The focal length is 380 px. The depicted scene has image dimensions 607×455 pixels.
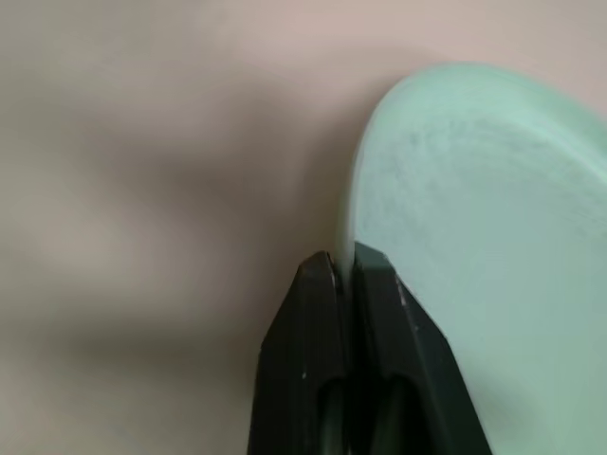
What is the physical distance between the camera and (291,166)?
0.402 feet

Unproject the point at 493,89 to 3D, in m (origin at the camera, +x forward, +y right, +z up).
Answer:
(0.156, 0.082, 0.058)

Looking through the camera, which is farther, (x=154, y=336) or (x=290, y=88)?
(x=290, y=88)

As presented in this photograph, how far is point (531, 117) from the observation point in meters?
0.16

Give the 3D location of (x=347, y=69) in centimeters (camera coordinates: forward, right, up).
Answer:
(14.9, 1.9, 6.3)

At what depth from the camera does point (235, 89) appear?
12.6 centimetres

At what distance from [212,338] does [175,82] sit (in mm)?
81

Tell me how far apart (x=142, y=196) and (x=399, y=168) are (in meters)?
0.08

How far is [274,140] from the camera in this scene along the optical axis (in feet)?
0.41

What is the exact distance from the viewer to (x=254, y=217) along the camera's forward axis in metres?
0.11

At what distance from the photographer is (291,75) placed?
0.14m

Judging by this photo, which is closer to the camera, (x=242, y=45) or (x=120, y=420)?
(x=120, y=420)

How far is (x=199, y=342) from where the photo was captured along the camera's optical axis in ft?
0.30

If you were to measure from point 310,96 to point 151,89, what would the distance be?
0.179ft

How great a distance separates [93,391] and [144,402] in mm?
12

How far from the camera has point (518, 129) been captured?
6.36 inches

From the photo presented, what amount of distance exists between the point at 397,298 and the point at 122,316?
0.07 metres

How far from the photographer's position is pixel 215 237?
0.348ft

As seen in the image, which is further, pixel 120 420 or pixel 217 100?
pixel 217 100

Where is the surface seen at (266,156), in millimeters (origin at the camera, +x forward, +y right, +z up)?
(121, -10, 23)

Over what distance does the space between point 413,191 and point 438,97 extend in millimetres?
43
